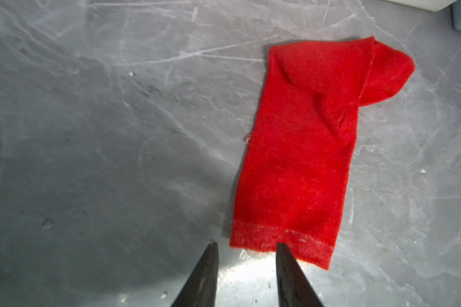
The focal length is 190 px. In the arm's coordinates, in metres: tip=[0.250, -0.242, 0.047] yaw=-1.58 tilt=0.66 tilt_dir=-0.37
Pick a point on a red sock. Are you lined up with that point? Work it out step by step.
Red sock: at (304, 152)
Where the gripper would land, going straight down: (237, 233)
Gap right in the picture ≈ 0.050 m
Gap up in the picture ≈ 0.051 m
Picture right, in the arm's axes = (cos(yaw), sin(yaw)) = (cos(-1.58), sin(-1.58)) = (-0.009, -1.000)
Picture up, in the arm's axes = (-sin(yaw), cos(yaw)) = (1.000, -0.009)
Move = gap right × picture right + gap up × picture up = 0.050 × (-0.009, -1.000) + 0.051 × (1.000, -0.009) = (0.051, -0.050) m
Target = tip + move = (0.250, -0.242) + (0.051, -0.050) = (0.301, -0.292) m
Distance to move = √(0.051² + (-0.050)²) = 0.071 m
Lined up (within 0.02 m)? 0.071 ≥ 0.02, so no
